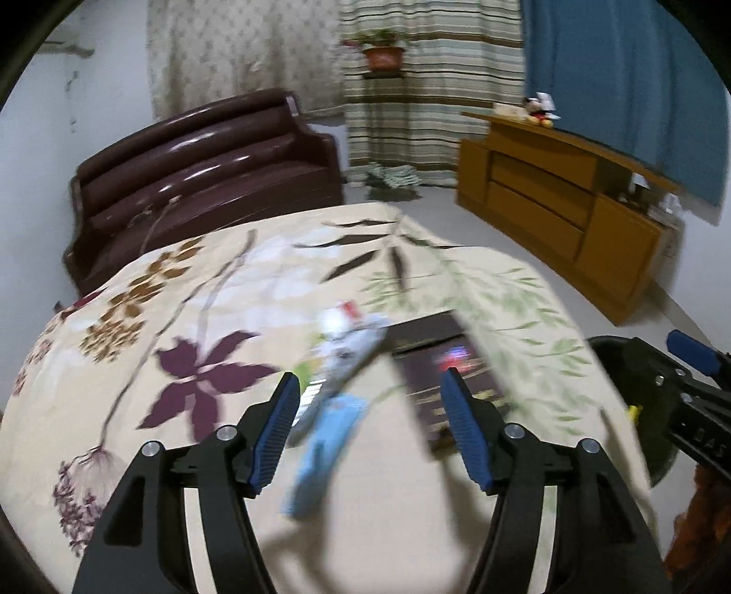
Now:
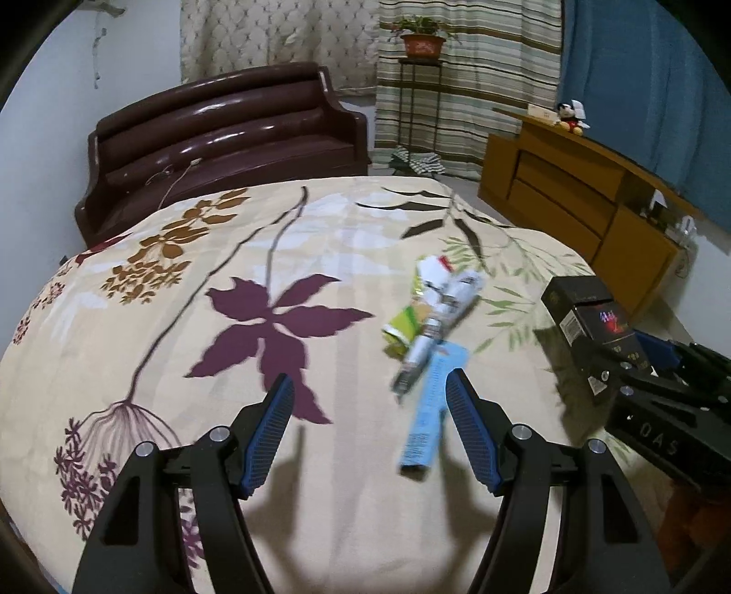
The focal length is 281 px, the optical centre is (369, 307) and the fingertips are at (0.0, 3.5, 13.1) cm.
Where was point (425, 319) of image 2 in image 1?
[314, 375]
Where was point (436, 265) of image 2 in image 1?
[337, 314]
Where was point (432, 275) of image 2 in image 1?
[332, 325]
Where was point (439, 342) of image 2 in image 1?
[332, 395]
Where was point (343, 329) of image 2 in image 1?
[251, 385]
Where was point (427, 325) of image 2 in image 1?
[312, 383]
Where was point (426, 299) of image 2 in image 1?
[320, 352]
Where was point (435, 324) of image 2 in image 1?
[322, 380]
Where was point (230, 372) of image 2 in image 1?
[168, 424]
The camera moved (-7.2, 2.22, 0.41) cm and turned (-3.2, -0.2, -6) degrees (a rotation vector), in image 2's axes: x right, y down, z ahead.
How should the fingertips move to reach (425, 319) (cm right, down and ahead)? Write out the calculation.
Match in image 1: (314, 375)
Lens distortion: small
With the camera's turn undone = (314, 375) rotated by (3.2, 0.2, 6) degrees = (310, 353)
Disparity in x = 310 - 425 = -115 px
Pixels from centre = 310 - 369 = -59 px
Depth = (focal length · move right - pixels from centre · move ahead) / disparity = (281 · (-7.2) - (-59) · 0.41) / (-115) = (-2023.2 - (-24.19)) / (-115) = -1999.01 / (-115) = 17.4 cm
Right of the camera = (x - centre x) · depth / focal length = (425 - 369) · 17.4 / 281 = 3.5 cm
Down from the camera = (y - centre y) · depth / focal length = (319 - 307) · 17.4 / 281 = 0.7 cm
Offset = (right, down, depth) - fingertips = (3.5, 0.7, 17.4) - (0.0, 3.5, 13.1) = (3.5, -2.8, 4.3) cm
Between the fingers? no
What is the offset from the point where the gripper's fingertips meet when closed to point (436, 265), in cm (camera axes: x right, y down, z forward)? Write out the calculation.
Match in image 1: (337, 314)
Lens distortion: small
With the camera's turn undone = (337, 314) rotated by (3.2, 0.2, 6) degrees = (338, 295)
Disparity in x = 338 - 436 = -98 px
Pixels from centre = 338 - 369 = -31 px
Depth = (focal length · move right - pixels from centre · move ahead) / disparity = (281 · (-7.2) - (-31) · 0.41) / (-98) = (-2023.2 - (-12.71)) / (-98) = -2010.49 / (-98) = 20.5 cm
Right of the camera = (x - centre x) · depth / focal length = (436 - 369) · 20.5 / 281 = 4.9 cm
Down from the camera = (y - centre y) · depth / focal length = (265 - 307) · 20.5 / 281 = -3.1 cm
Offset = (right, down, depth) - fingertips = (4.9, -3.1, 20.5) - (0.0, 3.5, 13.1) = (4.9, -6.6, 7.4) cm
Between the fingers? no
